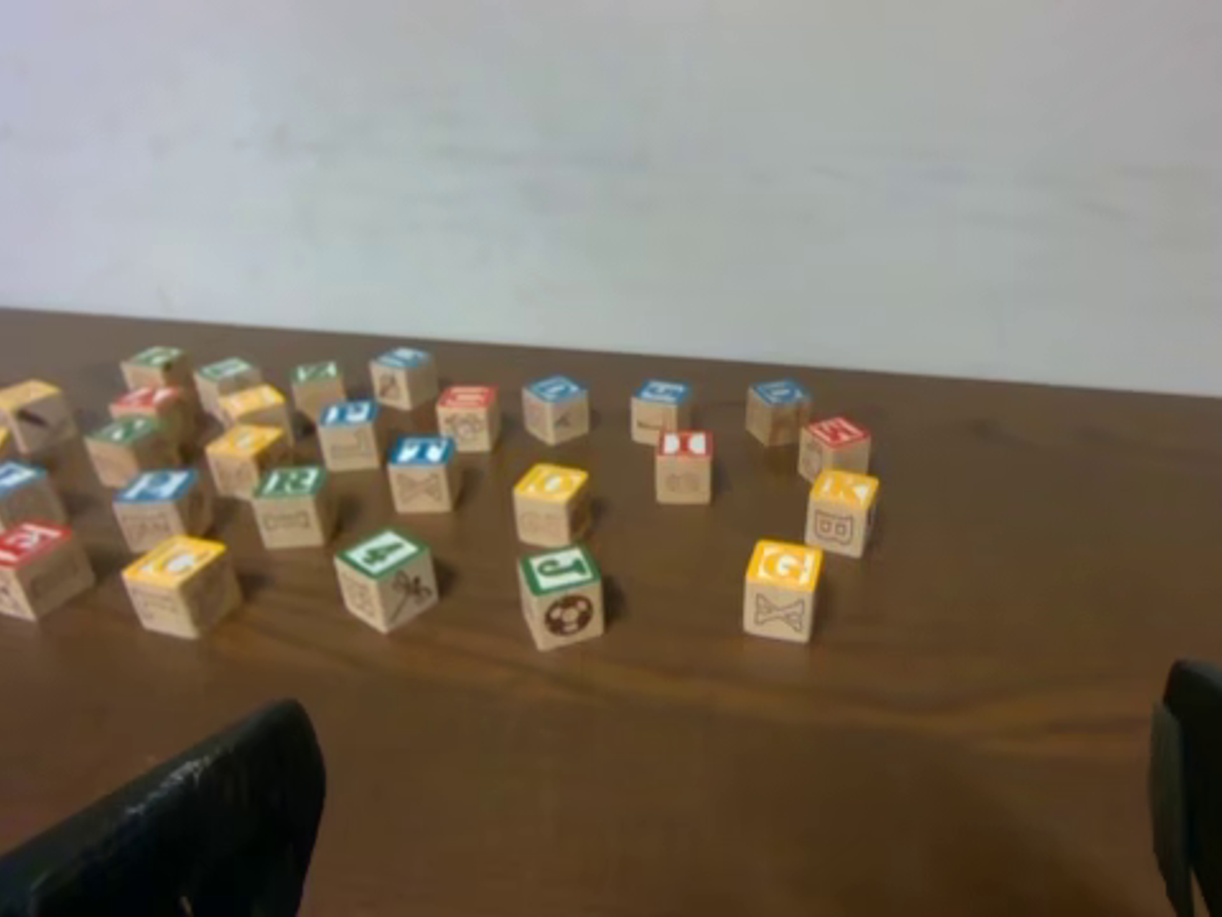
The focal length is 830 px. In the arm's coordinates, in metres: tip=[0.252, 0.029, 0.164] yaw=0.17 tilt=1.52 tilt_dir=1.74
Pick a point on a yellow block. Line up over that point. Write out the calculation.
Yellow block: pixel (782, 569)
Going straight down, the gripper lands: below the image
Offset right in the image ≈ 0.032 m
Offset up in the image ≈ 0.227 m
Image right, in the arm's axes = (cos(yaw), sin(yaw)) = (cos(0.17), sin(0.17)) = (0.986, 0.169)
Image up, in the arm's axes = (-sin(yaw), cos(yaw)) = (-0.169, 0.986)
Move = offset right · image right + offset up · image up = 0.032 · (0.986, 0.169) + 0.227 · (-0.169, 0.986) = (-0.007, 0.229) m
Goal = tip + move = (0.252, 0.029) + (-0.007, 0.229) = (0.245, 0.258) m
Distance to move = √((-0.007)² + 0.229²) = 0.229 m
Lined up before moving (within 0.02 m)? 0.229 ≥ 0.02, so no
